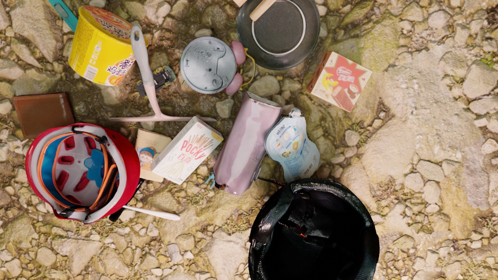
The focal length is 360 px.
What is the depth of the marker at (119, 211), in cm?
85.8
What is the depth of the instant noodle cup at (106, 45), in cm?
72.2
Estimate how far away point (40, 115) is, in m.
0.793
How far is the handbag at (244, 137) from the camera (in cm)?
74.9
